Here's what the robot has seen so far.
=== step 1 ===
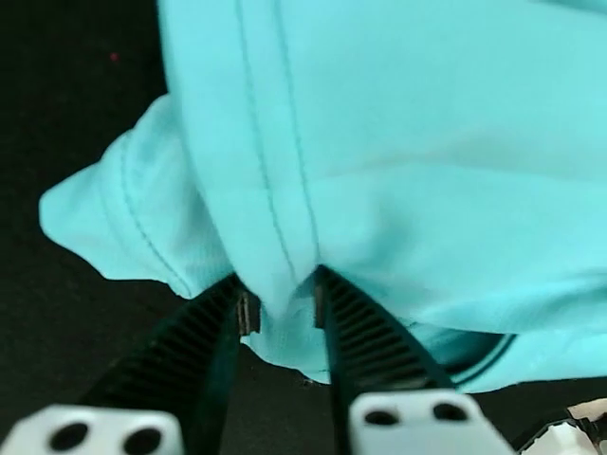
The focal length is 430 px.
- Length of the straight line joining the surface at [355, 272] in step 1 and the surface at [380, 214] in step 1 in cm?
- 2.2 cm
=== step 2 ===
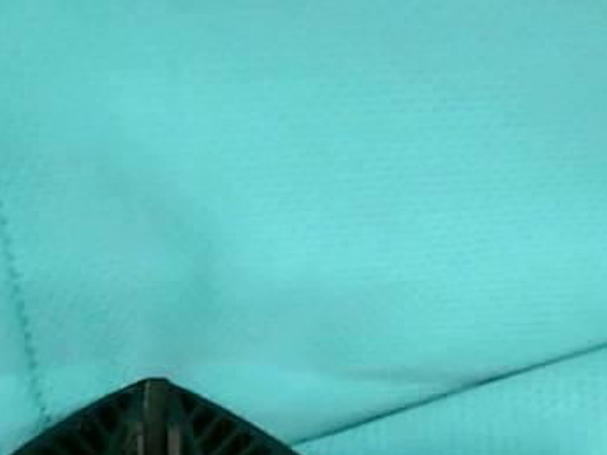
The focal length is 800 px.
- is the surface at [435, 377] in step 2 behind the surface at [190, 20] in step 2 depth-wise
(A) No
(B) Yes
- (B) Yes
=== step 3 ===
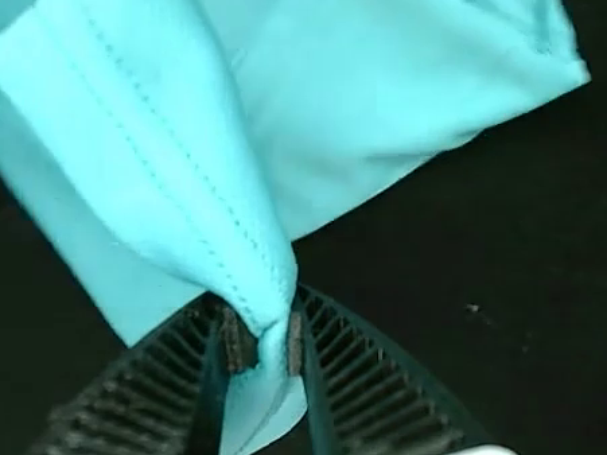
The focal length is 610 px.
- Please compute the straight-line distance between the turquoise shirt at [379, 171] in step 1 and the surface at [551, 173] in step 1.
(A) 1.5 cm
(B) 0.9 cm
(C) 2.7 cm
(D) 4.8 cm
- (D) 4.8 cm
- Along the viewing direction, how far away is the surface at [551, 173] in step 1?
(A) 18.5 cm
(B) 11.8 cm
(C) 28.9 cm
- (B) 11.8 cm
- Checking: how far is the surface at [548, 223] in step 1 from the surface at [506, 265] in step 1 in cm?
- 1.7 cm
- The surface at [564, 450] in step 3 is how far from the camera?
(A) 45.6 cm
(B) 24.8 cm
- (B) 24.8 cm
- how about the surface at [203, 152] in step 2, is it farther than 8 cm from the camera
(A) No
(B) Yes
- (B) Yes
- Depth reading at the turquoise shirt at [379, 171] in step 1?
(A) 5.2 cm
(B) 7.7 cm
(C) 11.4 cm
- (C) 11.4 cm
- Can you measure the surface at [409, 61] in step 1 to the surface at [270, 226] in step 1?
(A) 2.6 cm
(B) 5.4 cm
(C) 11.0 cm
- (B) 5.4 cm
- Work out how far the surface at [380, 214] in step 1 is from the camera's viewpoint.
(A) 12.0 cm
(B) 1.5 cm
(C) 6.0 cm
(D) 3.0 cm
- (A) 12.0 cm
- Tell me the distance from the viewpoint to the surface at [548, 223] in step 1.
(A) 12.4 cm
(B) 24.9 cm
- (A) 12.4 cm
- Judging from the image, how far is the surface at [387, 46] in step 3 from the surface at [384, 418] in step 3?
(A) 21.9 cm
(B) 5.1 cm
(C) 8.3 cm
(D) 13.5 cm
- (D) 13.5 cm
